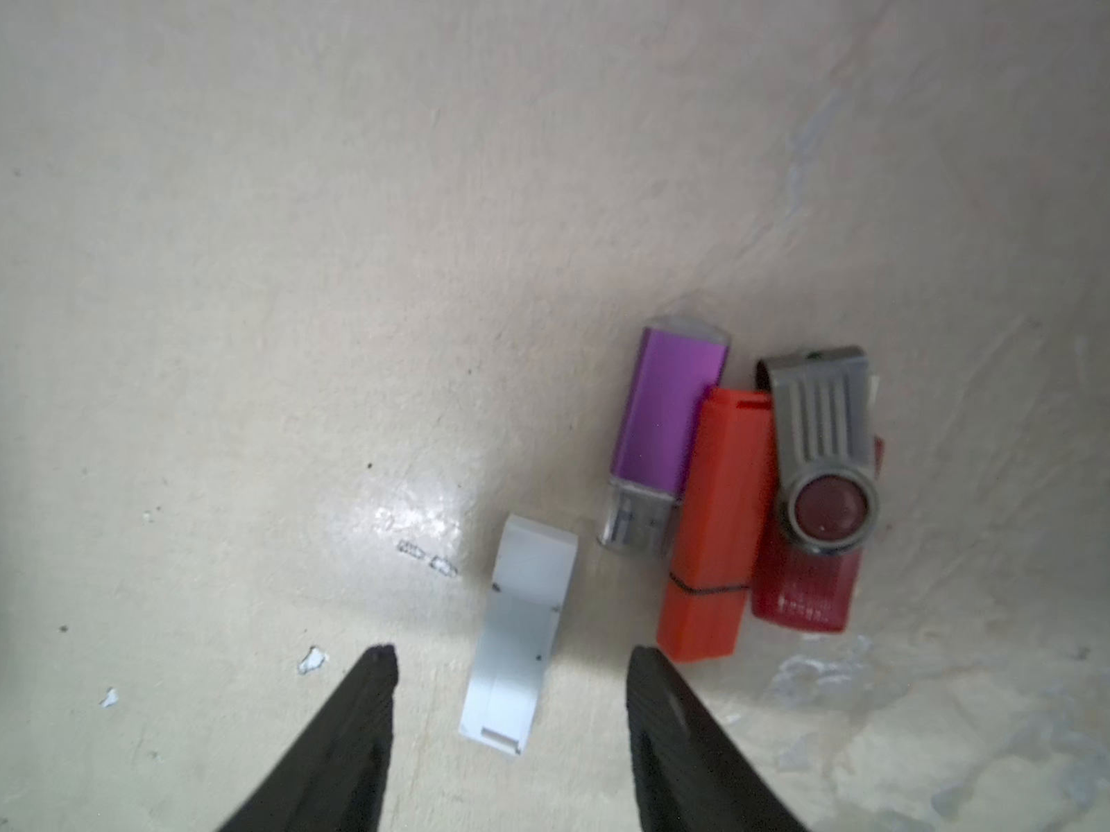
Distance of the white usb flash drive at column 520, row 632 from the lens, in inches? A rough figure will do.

5 in.

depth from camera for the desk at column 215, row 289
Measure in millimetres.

123 mm.

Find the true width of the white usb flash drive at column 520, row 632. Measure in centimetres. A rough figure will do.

2 cm.

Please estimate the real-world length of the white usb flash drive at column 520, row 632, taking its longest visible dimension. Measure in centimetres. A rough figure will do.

6 cm.

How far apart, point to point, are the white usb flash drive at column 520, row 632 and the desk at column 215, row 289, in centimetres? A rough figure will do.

11 cm.

